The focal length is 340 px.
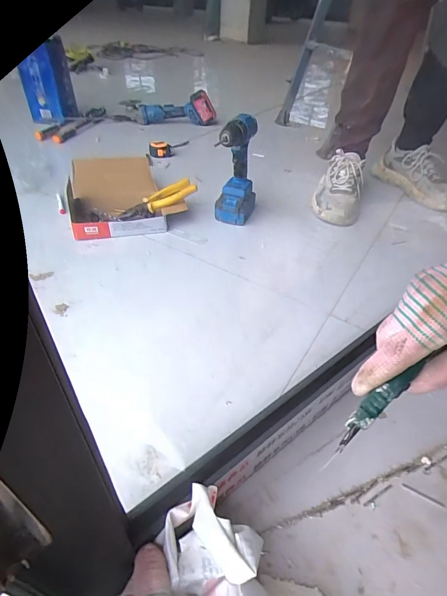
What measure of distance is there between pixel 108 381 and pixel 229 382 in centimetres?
17.6

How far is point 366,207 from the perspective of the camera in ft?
3.222

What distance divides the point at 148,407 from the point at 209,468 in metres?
0.161

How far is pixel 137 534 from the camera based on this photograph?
0.937ft

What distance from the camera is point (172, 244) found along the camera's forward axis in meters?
0.783

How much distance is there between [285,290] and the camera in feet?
2.203

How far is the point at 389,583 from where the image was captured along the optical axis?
13.28 inches

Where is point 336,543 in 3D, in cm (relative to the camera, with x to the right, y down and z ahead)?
(11.8, 25.8, 36.0)

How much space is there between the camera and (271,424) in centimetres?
37.2

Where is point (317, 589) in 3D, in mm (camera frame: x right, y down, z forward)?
(90, 279, 328)

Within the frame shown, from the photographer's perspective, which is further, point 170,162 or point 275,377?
point 170,162

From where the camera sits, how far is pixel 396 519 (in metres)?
0.380

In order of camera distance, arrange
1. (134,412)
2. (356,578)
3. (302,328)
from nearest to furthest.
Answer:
(356,578) < (134,412) < (302,328)

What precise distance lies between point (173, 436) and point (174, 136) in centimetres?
136.4

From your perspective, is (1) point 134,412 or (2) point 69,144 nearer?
(1) point 134,412

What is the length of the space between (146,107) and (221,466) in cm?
151.6

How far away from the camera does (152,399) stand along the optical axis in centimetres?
47.3

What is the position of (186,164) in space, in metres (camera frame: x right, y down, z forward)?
(-0.125, -0.450, 1.156)

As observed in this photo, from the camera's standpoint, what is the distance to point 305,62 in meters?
1.444

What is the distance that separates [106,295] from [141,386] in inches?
8.77

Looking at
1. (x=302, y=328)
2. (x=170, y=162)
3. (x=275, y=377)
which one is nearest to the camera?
(x=275, y=377)

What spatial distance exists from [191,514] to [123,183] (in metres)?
0.831
